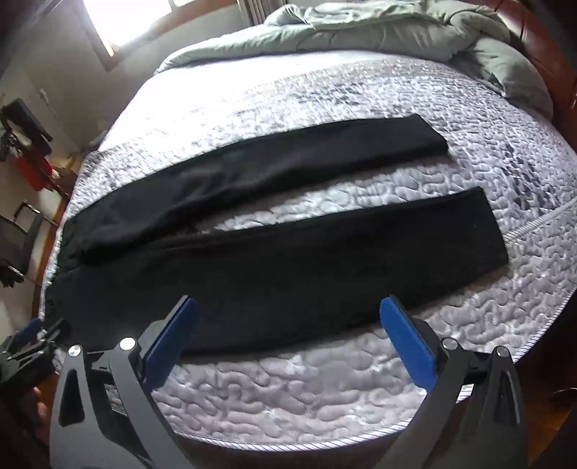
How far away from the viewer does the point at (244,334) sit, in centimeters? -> About 19.3 cm.
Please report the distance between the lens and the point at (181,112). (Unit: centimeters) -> Somewhere near 48.3 cm.
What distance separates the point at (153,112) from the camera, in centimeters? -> Depth: 58.1 cm.
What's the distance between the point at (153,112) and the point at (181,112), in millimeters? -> Straight line: 233 mm.
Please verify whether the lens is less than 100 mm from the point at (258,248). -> No
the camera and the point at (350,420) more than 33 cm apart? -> No
